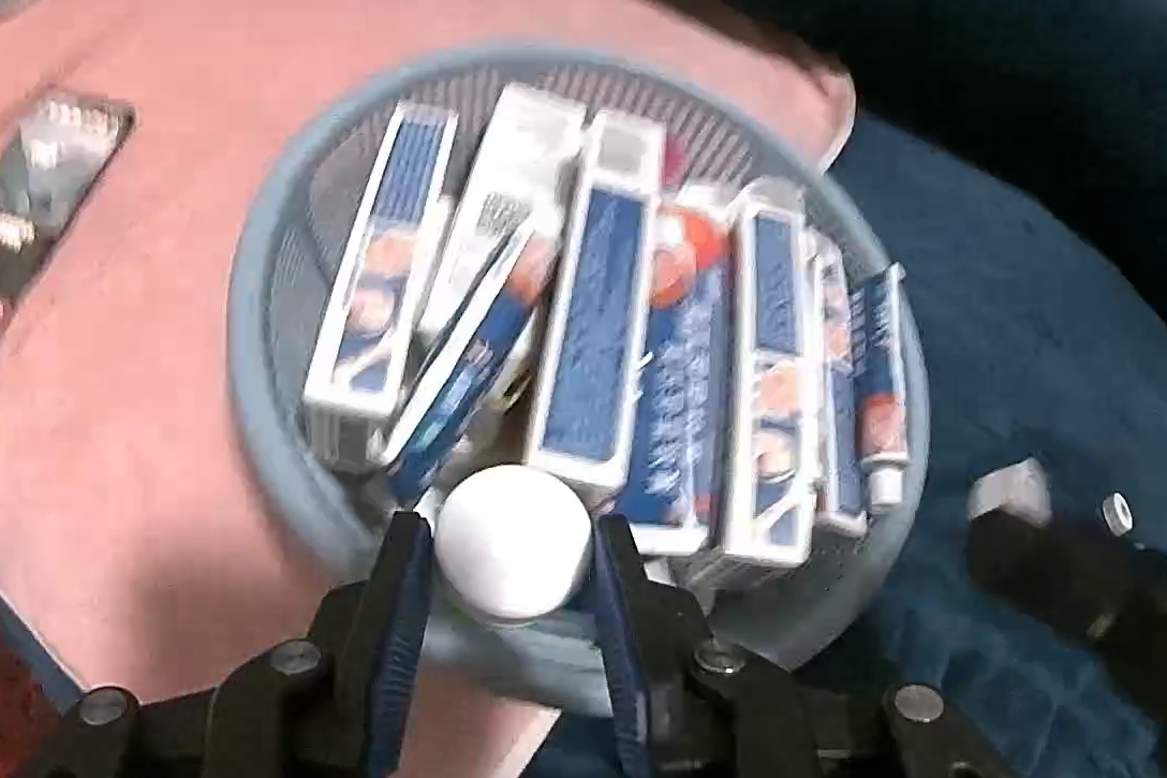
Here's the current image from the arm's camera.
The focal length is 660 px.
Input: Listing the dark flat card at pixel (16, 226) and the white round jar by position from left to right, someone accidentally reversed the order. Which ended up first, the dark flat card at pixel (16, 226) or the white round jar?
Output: the white round jar
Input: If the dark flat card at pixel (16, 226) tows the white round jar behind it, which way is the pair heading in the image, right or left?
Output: left
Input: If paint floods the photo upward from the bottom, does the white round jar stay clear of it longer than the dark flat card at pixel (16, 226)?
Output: no
